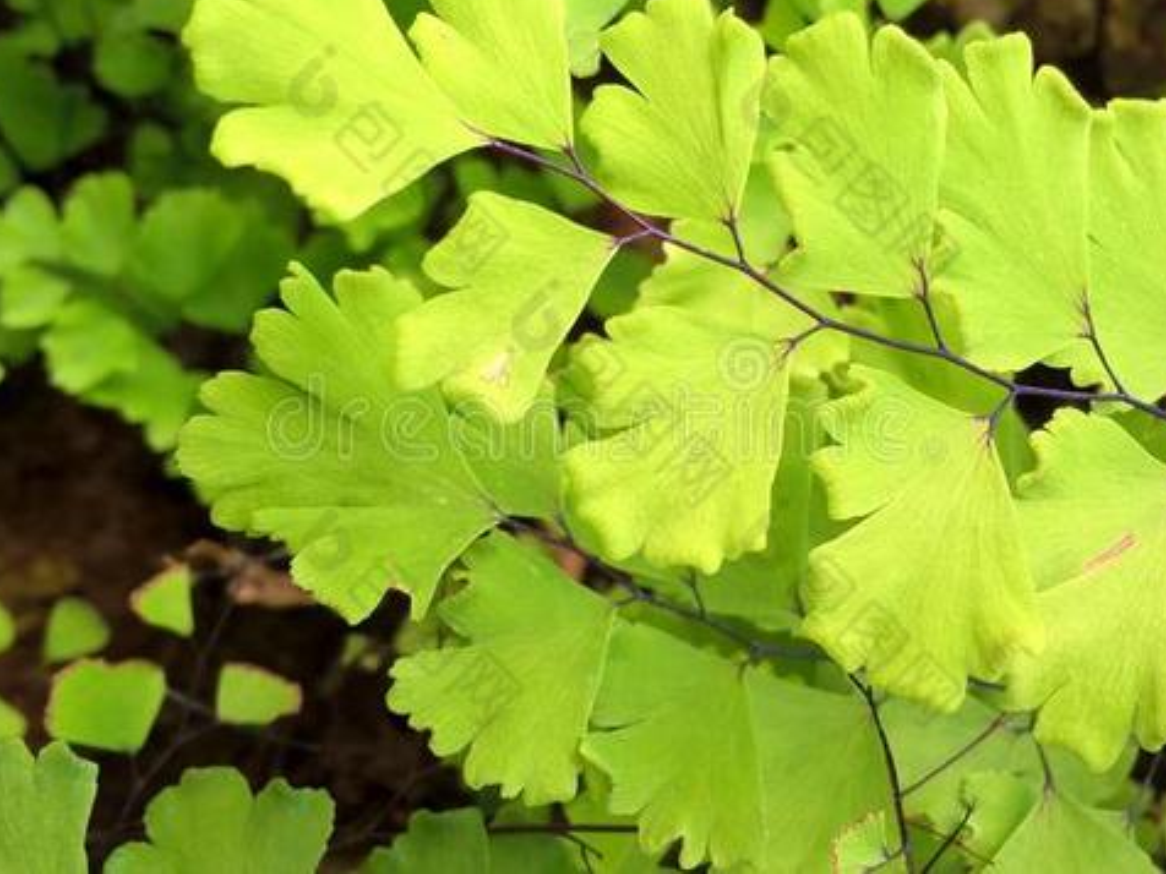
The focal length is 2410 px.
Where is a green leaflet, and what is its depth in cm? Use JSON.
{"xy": [1120, 601], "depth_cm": 14.4}
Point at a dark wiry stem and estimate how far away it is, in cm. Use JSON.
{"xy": [662, 601], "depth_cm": 15.8}
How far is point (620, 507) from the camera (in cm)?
13.6
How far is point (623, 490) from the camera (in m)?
0.136
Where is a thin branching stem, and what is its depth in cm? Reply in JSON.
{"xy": [956, 755], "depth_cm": 16.2}
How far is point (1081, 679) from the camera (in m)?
0.143
